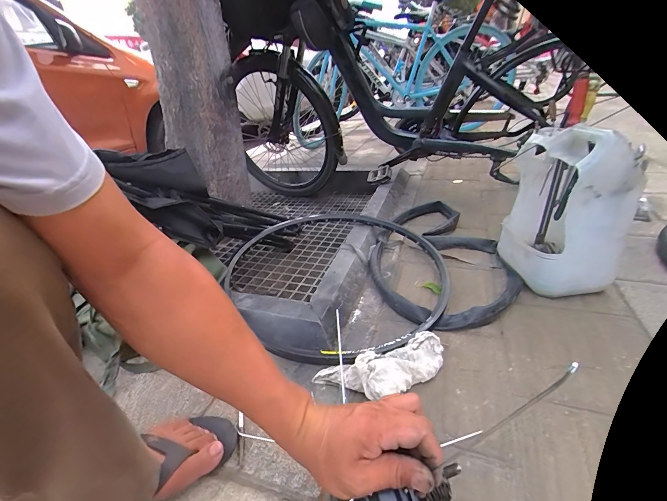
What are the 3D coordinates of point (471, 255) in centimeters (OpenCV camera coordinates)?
(38.6, 1.4, 89.1)

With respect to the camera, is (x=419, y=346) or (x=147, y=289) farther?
(x=419, y=346)

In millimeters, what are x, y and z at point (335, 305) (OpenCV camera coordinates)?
(5, 125, 721)

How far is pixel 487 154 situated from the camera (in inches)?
50.68

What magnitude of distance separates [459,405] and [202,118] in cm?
109.6

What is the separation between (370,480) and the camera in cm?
28.3

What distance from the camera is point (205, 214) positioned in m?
0.759

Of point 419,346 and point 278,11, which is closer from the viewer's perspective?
point 419,346

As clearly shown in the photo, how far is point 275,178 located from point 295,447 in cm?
149.7

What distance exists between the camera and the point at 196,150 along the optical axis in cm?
112.5

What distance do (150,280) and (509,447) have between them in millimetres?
515

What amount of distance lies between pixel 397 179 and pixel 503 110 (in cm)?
47.8

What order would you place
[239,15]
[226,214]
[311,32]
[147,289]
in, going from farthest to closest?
[239,15] → [311,32] → [226,214] → [147,289]

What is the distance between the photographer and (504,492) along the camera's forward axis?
415 mm

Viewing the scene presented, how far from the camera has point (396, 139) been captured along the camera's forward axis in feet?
4.540

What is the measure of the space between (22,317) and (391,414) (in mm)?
298

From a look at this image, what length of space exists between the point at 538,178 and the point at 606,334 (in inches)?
14.82

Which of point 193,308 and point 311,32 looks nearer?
point 193,308

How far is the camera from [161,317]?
28.1 centimetres

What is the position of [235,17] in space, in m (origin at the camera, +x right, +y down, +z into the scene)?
(-0.356, -0.846, 1.159)

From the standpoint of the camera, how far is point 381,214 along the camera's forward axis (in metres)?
1.108

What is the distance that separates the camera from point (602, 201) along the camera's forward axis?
0.596 m

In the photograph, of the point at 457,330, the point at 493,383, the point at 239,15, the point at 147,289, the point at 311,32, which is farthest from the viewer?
the point at 239,15
